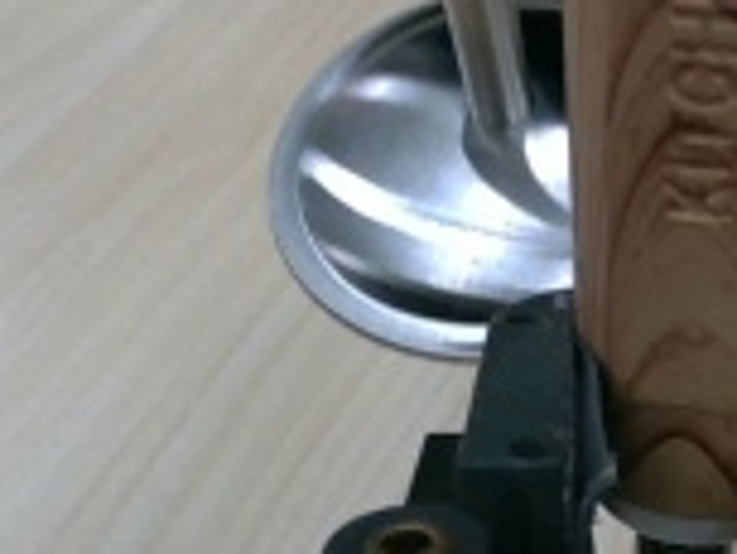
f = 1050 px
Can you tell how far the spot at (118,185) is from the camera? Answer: 35.5 centimeters
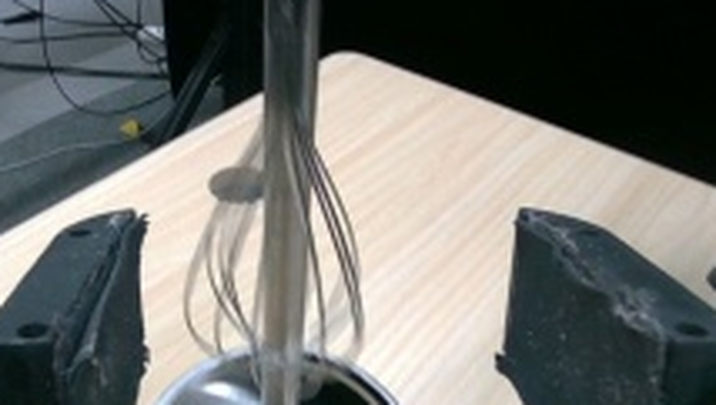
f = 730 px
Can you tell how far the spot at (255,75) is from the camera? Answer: 173.7 centimeters
